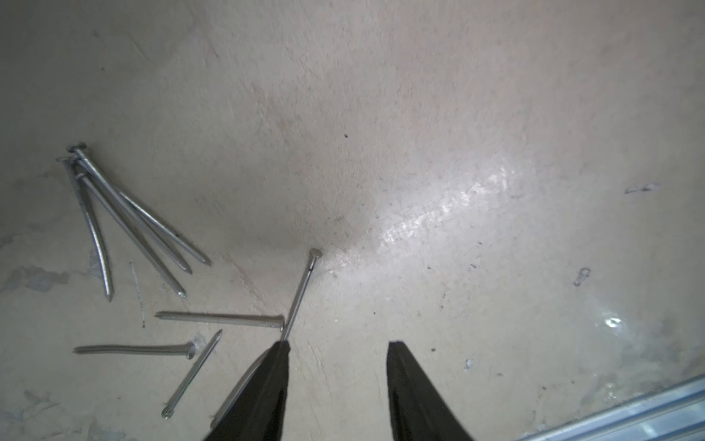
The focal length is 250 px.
the move, not forward, that aims the claw at the aluminium rail at (x=629, y=412)? Measure in inches. Positive means right and down.
Answer: [7.8, 4.1]
Is the aluminium rail at (x=629, y=412) beyond where the jaws end up after a 3 in advance along their pointing direction?
Answer: No.
